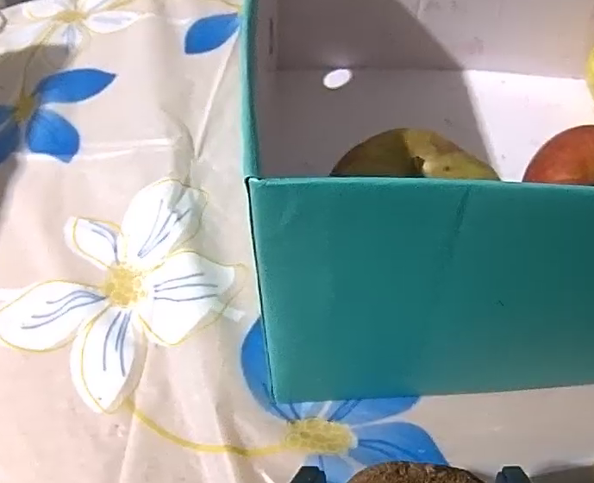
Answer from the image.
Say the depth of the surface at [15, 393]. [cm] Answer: ~23.2 centimetres.
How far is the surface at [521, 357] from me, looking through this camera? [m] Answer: ~0.207 metres.
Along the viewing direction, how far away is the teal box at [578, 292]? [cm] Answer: ~17.6 centimetres.
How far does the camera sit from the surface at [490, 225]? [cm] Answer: ~15.3 centimetres.
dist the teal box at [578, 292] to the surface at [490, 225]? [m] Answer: ~0.046 metres.
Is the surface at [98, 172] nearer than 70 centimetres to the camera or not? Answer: Yes.
